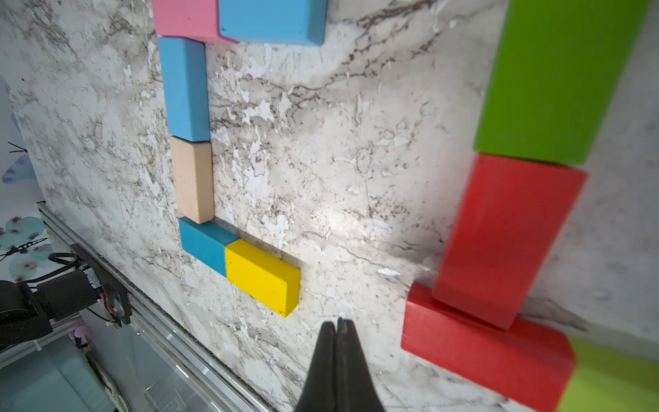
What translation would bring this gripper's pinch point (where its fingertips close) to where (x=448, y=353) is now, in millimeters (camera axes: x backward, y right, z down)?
(-10, 53, 13)

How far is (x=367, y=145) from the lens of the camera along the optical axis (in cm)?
11.4

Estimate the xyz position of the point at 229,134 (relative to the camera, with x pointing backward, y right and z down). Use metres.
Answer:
(-0.160, -0.070, -0.045)

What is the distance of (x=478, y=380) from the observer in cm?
10.2

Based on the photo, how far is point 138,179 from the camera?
9.79 inches

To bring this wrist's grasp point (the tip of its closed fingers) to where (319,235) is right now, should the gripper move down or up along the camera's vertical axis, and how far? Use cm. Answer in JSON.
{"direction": "up", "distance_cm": 3.3}

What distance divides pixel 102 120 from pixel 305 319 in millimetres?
297

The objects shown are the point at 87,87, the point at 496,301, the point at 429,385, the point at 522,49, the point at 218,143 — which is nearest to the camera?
the point at 522,49

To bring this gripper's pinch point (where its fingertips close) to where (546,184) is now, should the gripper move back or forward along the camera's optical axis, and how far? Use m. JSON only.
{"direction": "back", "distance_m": 0.022}

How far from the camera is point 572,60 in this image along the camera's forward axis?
64 millimetres

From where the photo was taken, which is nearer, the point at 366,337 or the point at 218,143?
the point at 366,337

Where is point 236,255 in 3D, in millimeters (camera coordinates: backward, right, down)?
(-168, -69, 35)

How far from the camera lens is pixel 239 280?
174mm

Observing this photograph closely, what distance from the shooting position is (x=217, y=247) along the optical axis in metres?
0.179

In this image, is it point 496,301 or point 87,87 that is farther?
point 87,87

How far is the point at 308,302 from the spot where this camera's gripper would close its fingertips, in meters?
0.074

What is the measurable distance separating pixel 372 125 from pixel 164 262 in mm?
289

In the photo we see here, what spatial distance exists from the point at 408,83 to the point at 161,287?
35.2 cm

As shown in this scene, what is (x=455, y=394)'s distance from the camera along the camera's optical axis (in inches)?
4.96

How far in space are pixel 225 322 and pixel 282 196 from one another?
0.164 m

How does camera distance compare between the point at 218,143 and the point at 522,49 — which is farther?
the point at 218,143

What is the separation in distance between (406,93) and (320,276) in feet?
0.364

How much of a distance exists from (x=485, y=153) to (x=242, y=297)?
0.681 feet

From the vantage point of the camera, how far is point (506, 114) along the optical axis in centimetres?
7.4

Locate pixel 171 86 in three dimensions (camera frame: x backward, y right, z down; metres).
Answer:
(-0.154, -0.107, -0.074)

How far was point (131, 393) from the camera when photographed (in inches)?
21.53

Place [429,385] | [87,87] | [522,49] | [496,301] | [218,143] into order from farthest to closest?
1. [87,87]
2. [218,143]
3. [429,385]
4. [496,301]
5. [522,49]
